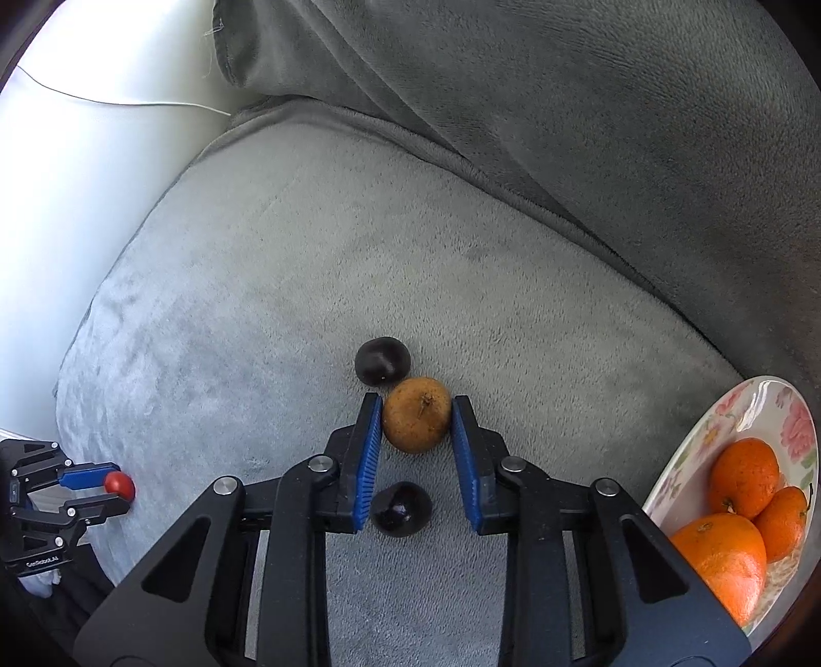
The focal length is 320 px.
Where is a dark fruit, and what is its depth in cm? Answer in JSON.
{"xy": [400, 508], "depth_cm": 10.0}
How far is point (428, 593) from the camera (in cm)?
9.9
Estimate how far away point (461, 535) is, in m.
0.108
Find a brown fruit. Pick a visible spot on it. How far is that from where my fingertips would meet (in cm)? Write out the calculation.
Where the fingertips would meet: pixel (414, 410), depth ≈ 12.9 cm
Brown fruit: pixel (417, 408), depth ≈ 10.8 cm
Ahead = object depth - fingertip depth = 10.8 - 12.9 = -2.1 cm
Right of the fingertips ≈ 0.1 cm
Down from the fingertips ≈ -0.7 cm
Straight-line distance = √(ahead² + right² + down²) = √((-2.1)² + 0.1² + (-0.7)²) = 2.2 cm
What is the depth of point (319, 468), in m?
0.075
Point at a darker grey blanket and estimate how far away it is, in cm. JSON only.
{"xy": [625, 135], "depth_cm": 7.8}
